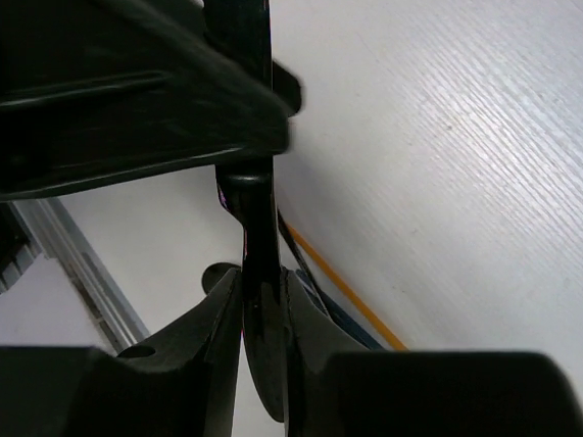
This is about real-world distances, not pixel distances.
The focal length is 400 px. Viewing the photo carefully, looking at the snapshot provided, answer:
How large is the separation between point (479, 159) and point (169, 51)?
0.697 ft

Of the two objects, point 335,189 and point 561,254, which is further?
point 335,189

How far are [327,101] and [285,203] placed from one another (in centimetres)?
7.8

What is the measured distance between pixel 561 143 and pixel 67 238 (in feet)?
1.347

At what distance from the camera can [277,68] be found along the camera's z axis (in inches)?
5.75

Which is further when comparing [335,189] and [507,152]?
[335,189]

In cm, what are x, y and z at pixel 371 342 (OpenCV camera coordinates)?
(5.6, 8.8, 28.0)

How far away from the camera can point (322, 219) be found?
290mm

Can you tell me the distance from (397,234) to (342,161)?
0.206ft

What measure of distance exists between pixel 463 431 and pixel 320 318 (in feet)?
0.221

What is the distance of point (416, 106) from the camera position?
265 mm

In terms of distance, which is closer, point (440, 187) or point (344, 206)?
point (440, 187)

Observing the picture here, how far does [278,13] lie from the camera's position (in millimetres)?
296

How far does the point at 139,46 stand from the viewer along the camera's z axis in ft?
0.322

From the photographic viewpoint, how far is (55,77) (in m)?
0.101

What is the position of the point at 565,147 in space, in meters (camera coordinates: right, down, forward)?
(0.159, -0.041, 0.236)

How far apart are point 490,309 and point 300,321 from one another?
0.668 feet

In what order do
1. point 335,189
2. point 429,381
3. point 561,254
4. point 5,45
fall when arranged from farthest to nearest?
point 335,189 → point 561,254 → point 5,45 → point 429,381

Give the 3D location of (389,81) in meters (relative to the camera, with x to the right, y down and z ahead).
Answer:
(0.065, -0.091, 0.270)

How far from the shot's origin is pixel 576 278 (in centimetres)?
23.6

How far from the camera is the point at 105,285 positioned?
37.0cm

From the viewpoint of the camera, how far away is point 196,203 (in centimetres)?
32.7

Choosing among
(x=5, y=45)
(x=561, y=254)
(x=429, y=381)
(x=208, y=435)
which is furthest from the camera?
(x=561, y=254)
